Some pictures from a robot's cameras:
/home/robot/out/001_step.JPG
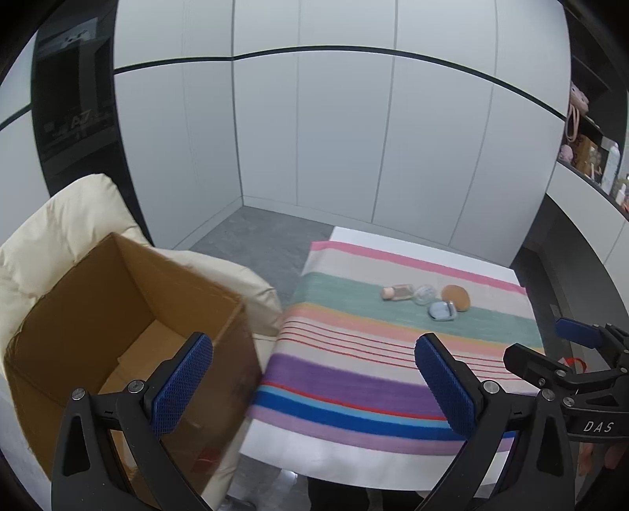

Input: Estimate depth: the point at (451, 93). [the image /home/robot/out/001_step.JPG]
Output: approx. 0.732 m
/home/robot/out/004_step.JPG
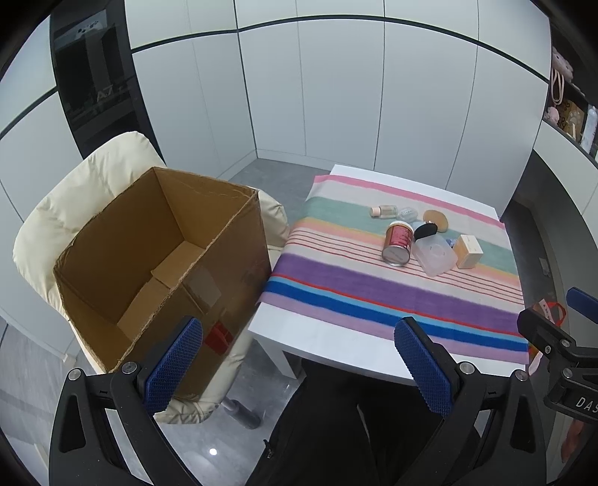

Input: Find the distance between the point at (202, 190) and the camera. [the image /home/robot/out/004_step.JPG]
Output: approx. 0.367 m
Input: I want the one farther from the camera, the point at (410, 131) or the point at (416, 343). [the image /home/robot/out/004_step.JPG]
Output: the point at (410, 131)
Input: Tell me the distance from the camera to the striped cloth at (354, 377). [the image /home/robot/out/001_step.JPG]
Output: approx. 0.327 m
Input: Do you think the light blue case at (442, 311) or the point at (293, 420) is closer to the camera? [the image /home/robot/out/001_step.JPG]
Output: the point at (293, 420)
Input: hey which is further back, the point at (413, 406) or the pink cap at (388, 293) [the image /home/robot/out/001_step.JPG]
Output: the pink cap at (388, 293)
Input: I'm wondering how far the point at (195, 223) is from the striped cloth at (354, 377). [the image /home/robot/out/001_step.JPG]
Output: approx. 1.259 m
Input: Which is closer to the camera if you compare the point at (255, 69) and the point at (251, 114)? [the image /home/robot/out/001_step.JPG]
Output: the point at (255, 69)
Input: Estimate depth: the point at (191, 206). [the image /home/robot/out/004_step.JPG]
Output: approx. 0.418 m
